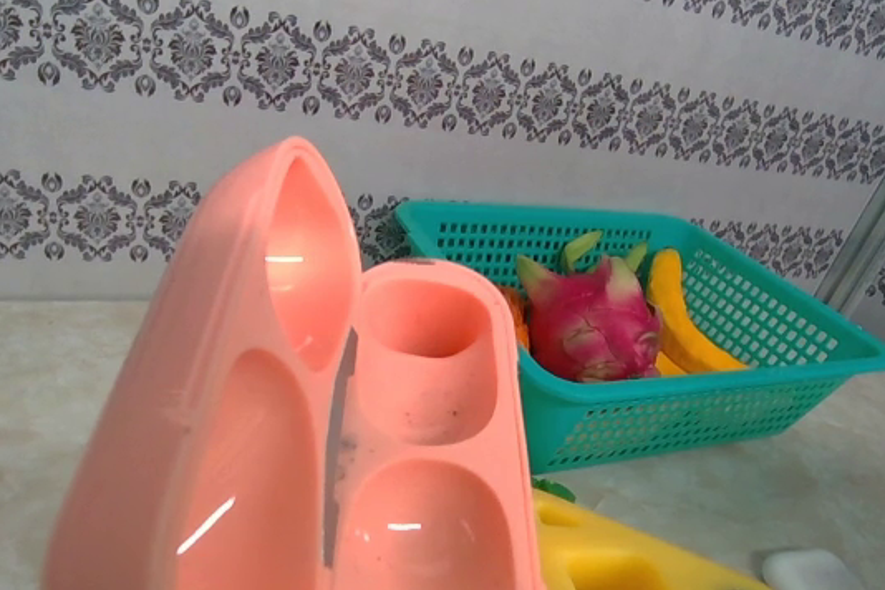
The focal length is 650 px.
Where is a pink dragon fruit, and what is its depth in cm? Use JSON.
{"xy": [595, 328], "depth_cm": 48.4}
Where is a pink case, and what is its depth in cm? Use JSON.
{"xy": [430, 544], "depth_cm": 6.4}
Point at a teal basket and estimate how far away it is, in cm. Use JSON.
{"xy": [802, 348], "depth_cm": 56.7}
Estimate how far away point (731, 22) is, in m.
0.597
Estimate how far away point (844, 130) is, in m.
0.723
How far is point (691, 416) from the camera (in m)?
0.462
